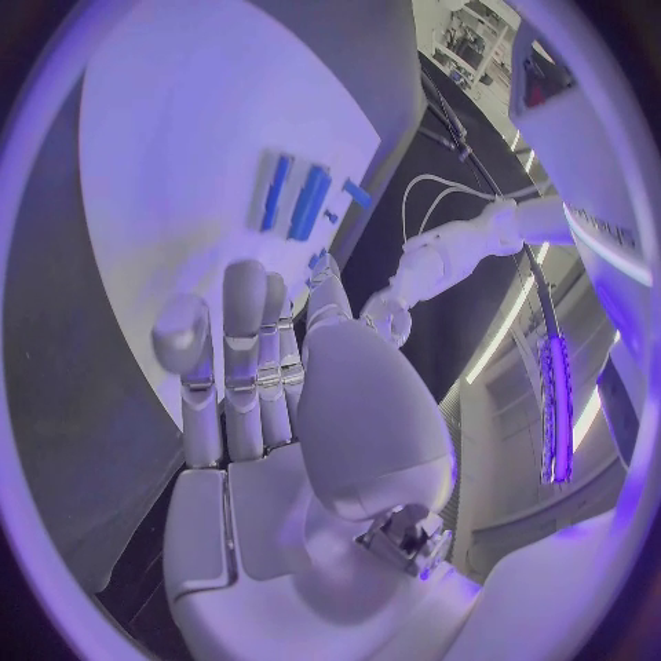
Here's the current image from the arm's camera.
In terms of distance from the camera, does the point at (174,428) exceed the blocks near (306,200)?
yep
What distance is the point at (490,313) from the camera at? I need it in centimeters. Just the number.
83.5
Tell me how far into the scene the point at (441,380) sits, measured from the camera. I need it in centimeters. Just the number.
110.3
Which has the lower depth value, the point at (182,189) or the point at (384,139)?
point at (182,189)
Between the point at (435,249) and the point at (331,130), what's closest to the camera?
point at (331,130)
